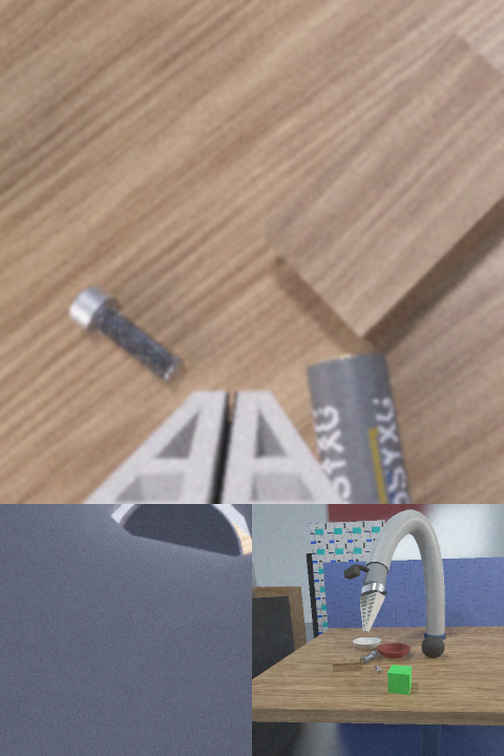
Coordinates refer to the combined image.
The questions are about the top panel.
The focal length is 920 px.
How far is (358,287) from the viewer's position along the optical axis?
8.88 inches

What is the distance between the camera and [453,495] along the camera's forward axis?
0.760 feet

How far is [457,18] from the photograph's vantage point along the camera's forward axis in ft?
0.841

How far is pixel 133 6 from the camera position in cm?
28.6

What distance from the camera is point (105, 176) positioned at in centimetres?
27.7

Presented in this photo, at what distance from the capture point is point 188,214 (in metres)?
0.267

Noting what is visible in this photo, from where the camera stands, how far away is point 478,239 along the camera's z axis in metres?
0.239

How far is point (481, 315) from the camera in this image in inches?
9.39

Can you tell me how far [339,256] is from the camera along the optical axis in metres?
0.228

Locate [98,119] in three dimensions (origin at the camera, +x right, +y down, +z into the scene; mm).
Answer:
(-46, -40, 282)
